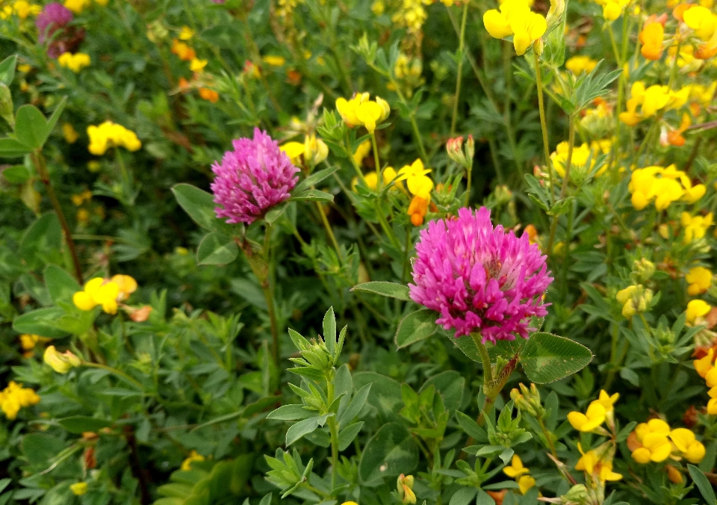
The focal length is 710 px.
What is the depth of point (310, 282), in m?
0.301
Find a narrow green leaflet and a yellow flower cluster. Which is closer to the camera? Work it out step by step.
Narrow green leaflet: pixel (552, 357), depth ≈ 16.5 cm
Yellow flower cluster: pixel (662, 187), depth ≈ 20.7 cm
Comparison: 16.5 < 20.7
Closer to the camera: narrow green leaflet
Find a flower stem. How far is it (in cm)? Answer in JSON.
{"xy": [543, 125], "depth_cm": 18.1}
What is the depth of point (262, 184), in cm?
19.8
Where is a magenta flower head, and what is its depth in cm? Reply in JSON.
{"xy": [479, 277], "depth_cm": 15.1}
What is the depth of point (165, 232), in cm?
36.6
